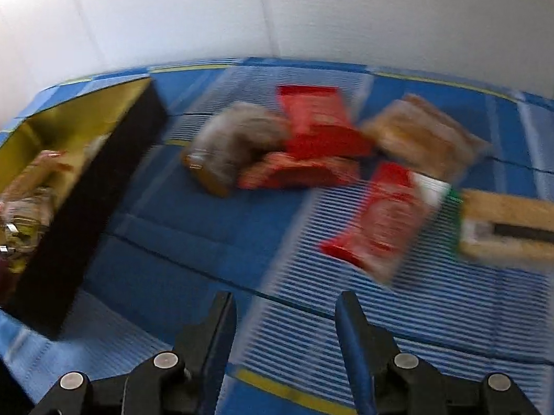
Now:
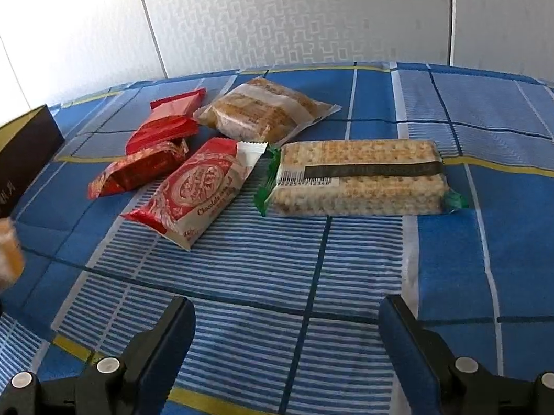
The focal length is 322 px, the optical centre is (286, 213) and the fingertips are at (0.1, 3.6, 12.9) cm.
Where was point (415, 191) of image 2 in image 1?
out of view
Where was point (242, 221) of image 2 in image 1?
[431, 263]
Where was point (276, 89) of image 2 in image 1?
[437, 115]
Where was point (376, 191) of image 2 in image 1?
[540, 254]
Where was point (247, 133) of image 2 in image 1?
[419, 163]
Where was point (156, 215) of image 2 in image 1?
[358, 253]
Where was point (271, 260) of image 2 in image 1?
[461, 306]
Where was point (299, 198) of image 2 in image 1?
[484, 251]
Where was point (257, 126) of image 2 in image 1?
[428, 158]
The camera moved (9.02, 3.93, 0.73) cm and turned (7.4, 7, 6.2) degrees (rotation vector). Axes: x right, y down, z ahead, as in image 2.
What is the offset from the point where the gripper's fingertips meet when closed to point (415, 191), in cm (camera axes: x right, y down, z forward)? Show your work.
Match in image 1: out of view, so can't triangulate
Depth by eye ≈ 14.6 cm
Right of the camera ≈ 6.2 cm
Down from the camera ≈ -1.0 cm
Offset = (right, down, depth) - fingertips = (6.2, -1.0, 14.6) - (0.1, 3.6, 12.9) = (6.1, -4.6, 1.7) cm
Is that point where the fingertips would close? no
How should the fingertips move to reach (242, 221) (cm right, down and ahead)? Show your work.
Match in image 1: (431, 263)
Lens distortion: too large to triangulate
Depth by eye ≈ 17.0 cm
Right of the camera = (x - centre x) · depth / focal length = (242 - 286) · 17.0 / 322 = -2.3 cm
Down from the camera = (y - centre y) · depth / focal length = (221 - 213) · 17.0 / 322 = 0.4 cm
Offset = (right, down, depth) - fingertips = (-2.3, 0.4, 17.0) - (0.1, 3.6, 12.9) = (-2.4, -3.2, 4.1) cm
Is that point where the fingertips would close? no
